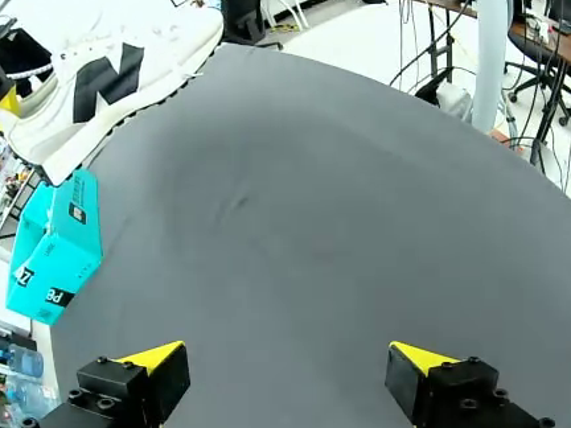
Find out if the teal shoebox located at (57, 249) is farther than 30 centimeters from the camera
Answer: yes
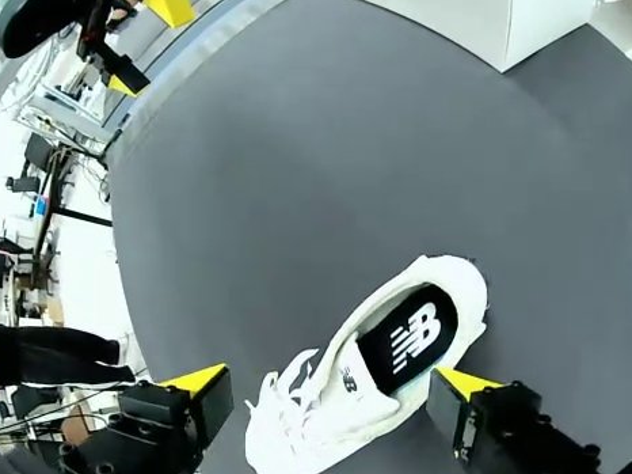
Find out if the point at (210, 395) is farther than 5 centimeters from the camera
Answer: yes
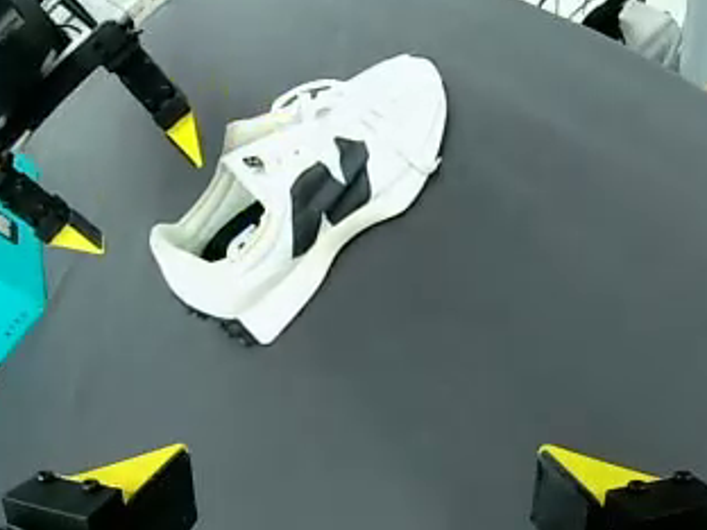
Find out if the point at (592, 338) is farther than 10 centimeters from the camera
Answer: yes
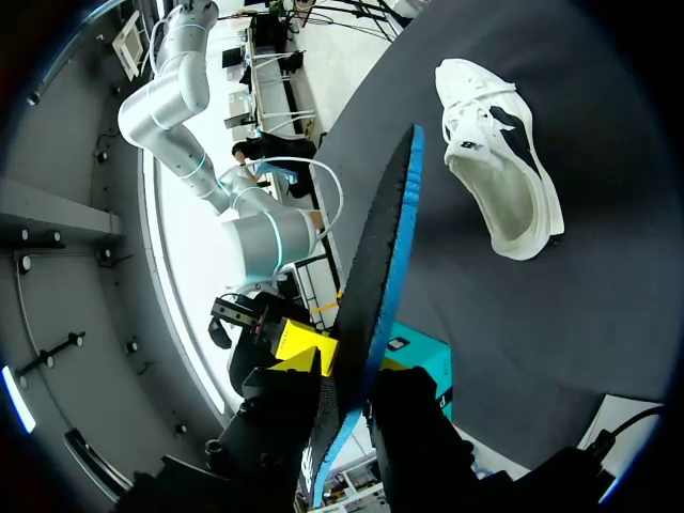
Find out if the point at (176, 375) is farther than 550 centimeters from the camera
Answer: no
